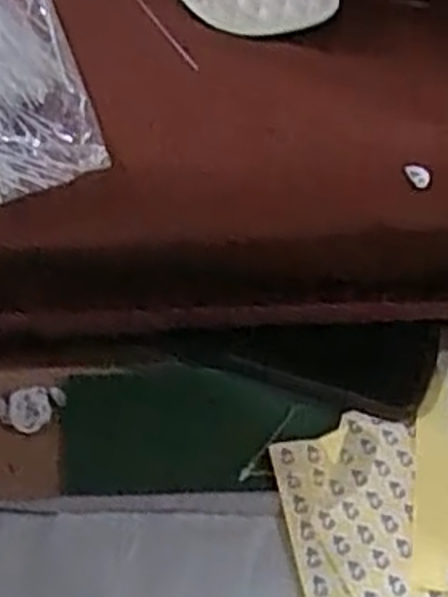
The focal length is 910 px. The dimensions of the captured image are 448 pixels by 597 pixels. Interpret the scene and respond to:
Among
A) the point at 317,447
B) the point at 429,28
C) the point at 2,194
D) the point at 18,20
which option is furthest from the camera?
the point at 429,28

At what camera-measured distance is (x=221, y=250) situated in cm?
46.6

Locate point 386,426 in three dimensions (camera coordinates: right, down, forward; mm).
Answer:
(87, 69, 499)

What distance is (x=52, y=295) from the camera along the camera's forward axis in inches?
18.19

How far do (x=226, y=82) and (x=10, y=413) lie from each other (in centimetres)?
23.3

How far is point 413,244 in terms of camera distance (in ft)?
1.59

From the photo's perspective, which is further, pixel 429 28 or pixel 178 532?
pixel 429 28

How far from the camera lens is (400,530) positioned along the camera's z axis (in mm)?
464

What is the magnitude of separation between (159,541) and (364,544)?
101 millimetres

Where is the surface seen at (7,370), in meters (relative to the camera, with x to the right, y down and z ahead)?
(-0.123, 0.041, 0.515)

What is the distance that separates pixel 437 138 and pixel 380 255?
0.07m

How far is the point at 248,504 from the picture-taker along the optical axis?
1.529 ft

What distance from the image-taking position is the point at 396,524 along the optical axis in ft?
1.53

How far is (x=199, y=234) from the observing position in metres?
0.47

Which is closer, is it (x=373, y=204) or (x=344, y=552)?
(x=344, y=552)

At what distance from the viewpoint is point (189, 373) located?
1.714 ft

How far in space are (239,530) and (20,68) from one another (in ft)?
0.91

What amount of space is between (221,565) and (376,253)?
0.18 metres

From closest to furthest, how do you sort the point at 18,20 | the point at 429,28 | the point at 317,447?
the point at 317,447, the point at 18,20, the point at 429,28

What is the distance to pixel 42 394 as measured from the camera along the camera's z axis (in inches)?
19.79

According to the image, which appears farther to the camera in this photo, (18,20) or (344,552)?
(18,20)

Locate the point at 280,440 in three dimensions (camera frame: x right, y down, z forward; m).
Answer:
(0.030, 0.075, 0.491)

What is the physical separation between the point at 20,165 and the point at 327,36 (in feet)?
0.74
